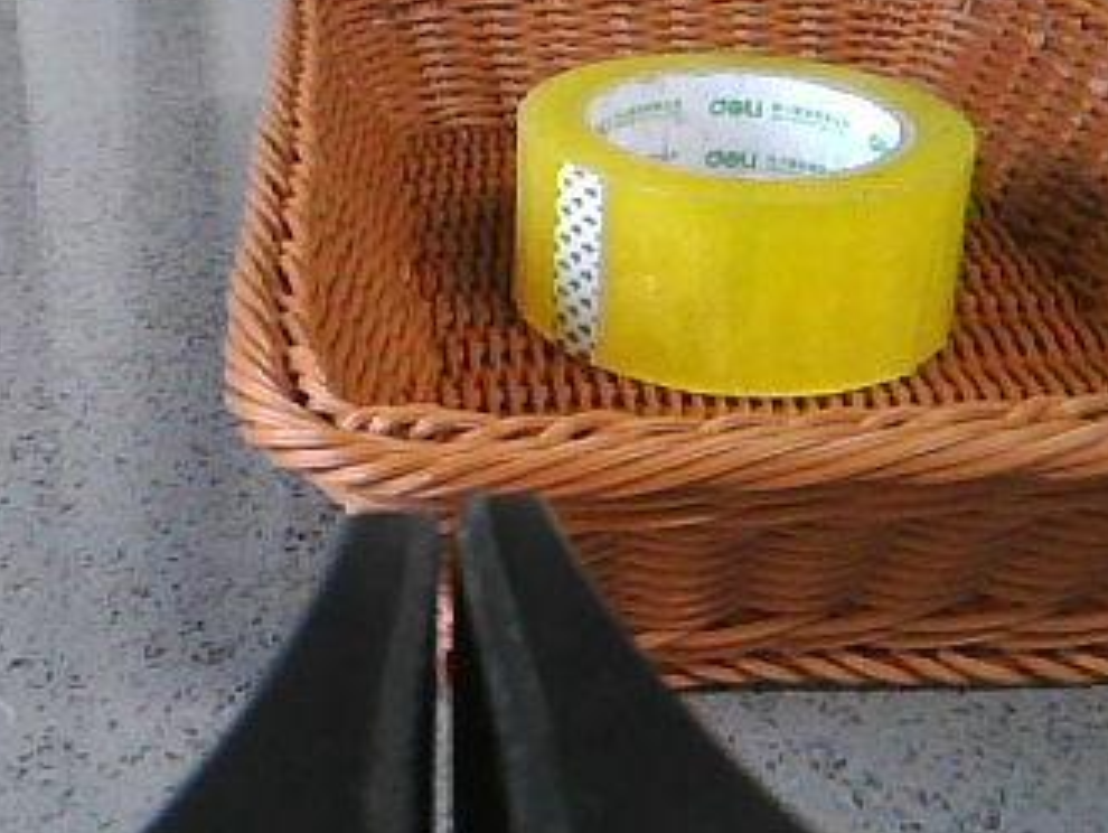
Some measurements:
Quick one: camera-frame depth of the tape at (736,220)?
Depth: 14.3 in.
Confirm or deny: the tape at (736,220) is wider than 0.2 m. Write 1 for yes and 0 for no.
0
